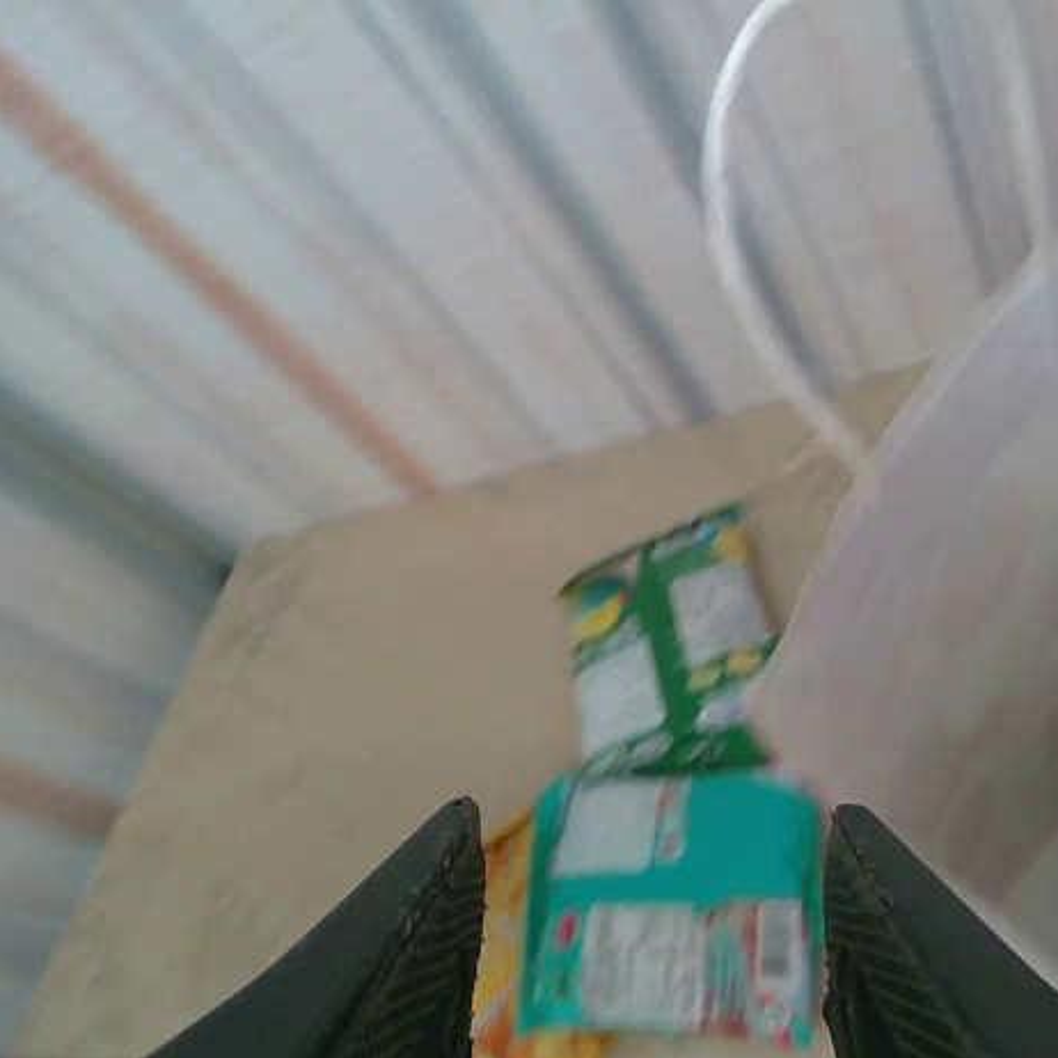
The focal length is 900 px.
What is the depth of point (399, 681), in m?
0.666
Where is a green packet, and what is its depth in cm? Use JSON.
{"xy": [667, 617], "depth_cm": 53.3}
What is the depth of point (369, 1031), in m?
0.065
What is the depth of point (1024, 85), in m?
0.441
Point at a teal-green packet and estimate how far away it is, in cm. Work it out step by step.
Location: (672, 882)
Endpoints: (667, 1031), (678, 777)
Apparent size = sqrt((678 - 667)^2 + (1031 - 777)^2) = 254 px
True size ≈ 11.8 cm
Distance from the camera = focal length * true size / apparent size = 900 * 11.8 / 254 = 41.8 cm
